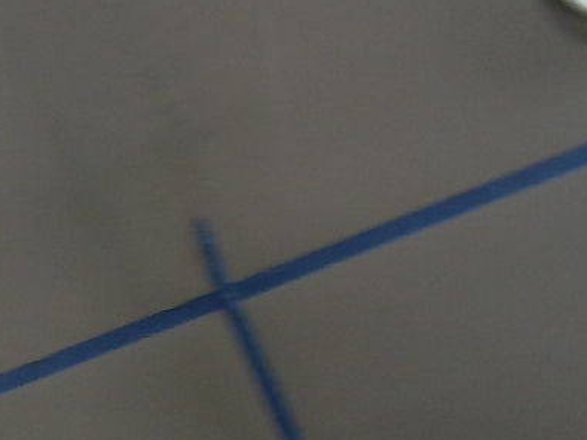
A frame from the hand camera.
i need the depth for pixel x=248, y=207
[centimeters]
34.2cm
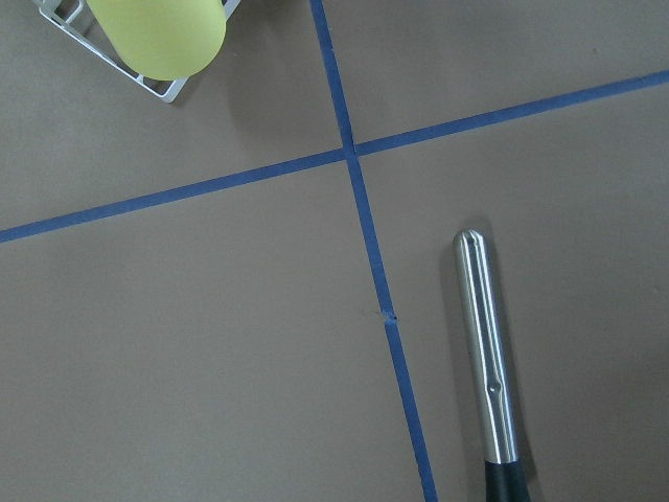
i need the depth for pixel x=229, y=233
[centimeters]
39.5cm
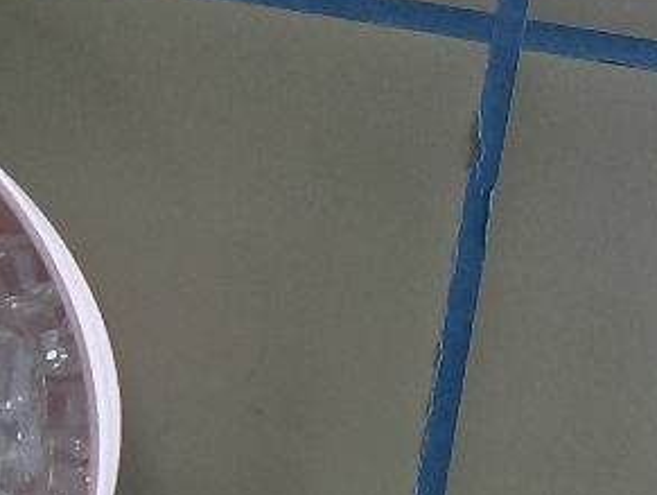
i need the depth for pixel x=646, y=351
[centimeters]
34.0cm
